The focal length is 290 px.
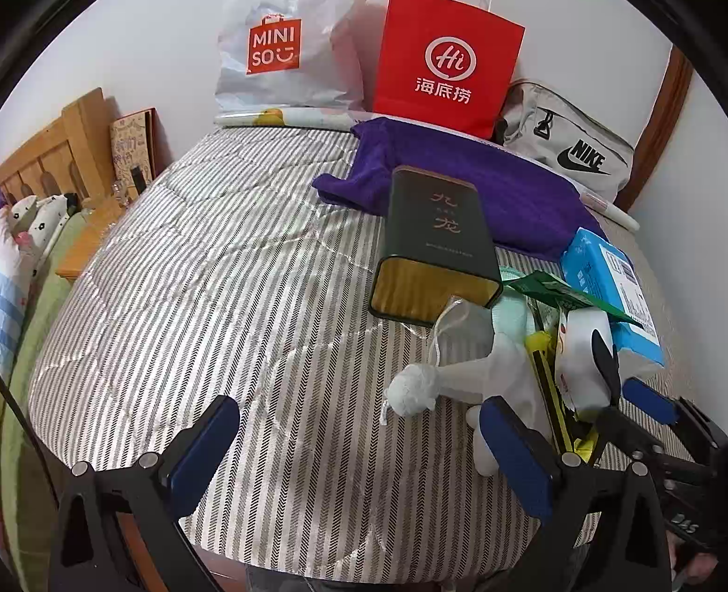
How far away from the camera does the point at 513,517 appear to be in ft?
0.422

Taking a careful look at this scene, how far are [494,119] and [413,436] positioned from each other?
1.740 feet

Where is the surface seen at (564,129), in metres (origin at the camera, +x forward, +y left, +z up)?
(0.377, -0.377, 0.323)

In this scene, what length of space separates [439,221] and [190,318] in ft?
0.626

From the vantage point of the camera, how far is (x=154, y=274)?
20.3 cm

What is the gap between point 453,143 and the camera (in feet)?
1.253

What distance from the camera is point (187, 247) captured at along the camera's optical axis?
8.94 inches

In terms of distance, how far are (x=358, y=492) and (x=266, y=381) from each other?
0.291 feet

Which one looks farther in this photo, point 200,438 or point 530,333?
point 530,333

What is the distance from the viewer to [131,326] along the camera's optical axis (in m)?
0.172

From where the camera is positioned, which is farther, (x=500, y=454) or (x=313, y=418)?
(x=313, y=418)

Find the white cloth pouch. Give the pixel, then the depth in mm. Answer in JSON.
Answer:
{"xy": [459, 374], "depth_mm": 165}

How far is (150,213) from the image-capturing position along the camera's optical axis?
251mm

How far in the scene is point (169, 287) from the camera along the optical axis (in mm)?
198

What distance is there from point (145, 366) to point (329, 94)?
44.2 cm

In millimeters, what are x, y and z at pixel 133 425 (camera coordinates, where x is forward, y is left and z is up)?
(131, 154, -83)

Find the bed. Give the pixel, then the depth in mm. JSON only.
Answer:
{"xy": [201, 295], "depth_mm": 198}

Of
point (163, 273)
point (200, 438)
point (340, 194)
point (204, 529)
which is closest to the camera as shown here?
point (200, 438)

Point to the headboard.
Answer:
(52,154)

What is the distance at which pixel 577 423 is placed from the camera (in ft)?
0.448
